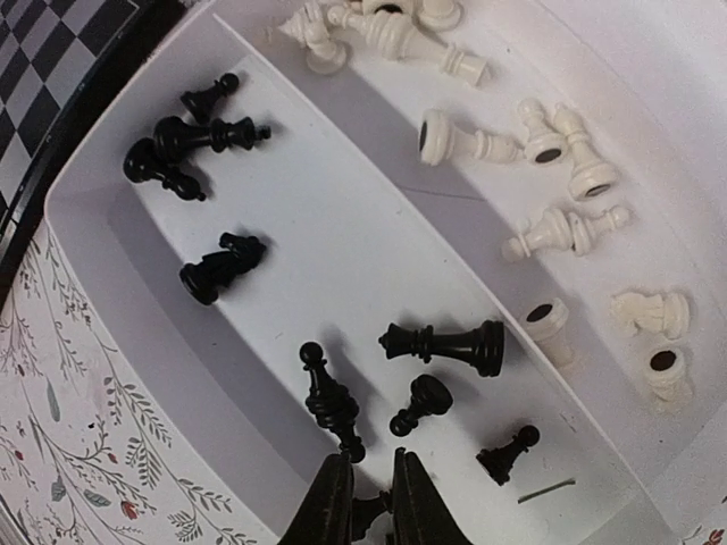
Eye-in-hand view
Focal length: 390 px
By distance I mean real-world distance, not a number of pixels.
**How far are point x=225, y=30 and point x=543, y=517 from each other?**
22.9 cm

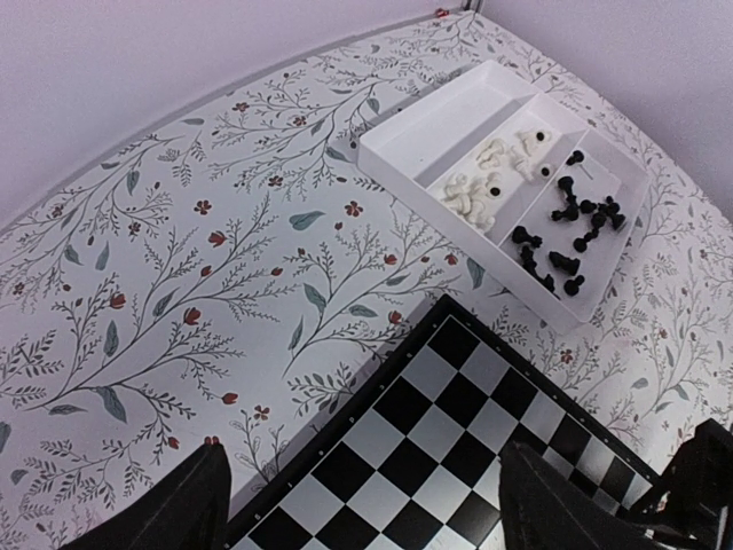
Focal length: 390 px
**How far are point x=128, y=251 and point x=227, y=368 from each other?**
14.8 cm

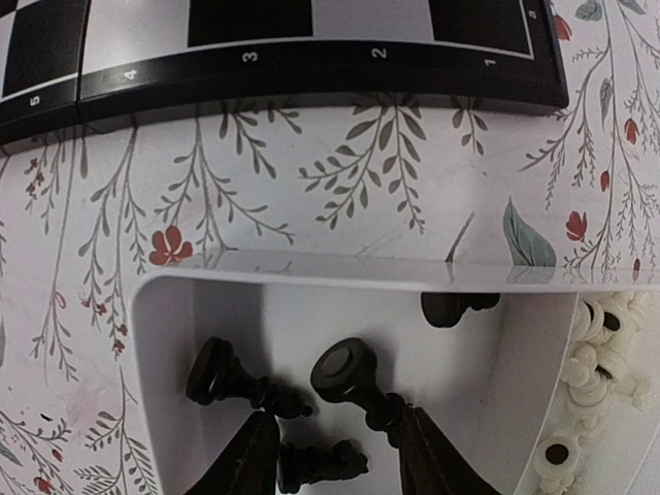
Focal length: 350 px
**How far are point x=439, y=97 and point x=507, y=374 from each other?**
8.7 cm

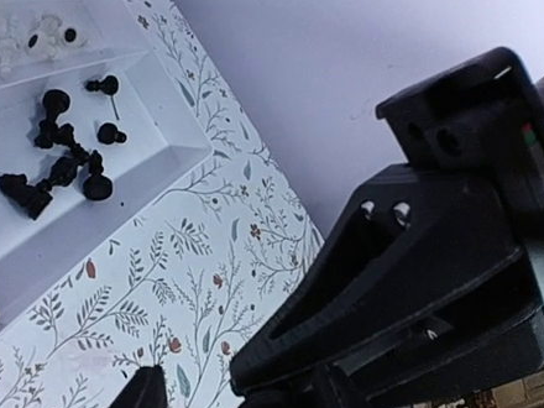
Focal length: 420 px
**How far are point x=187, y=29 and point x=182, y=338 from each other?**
37.3 cm

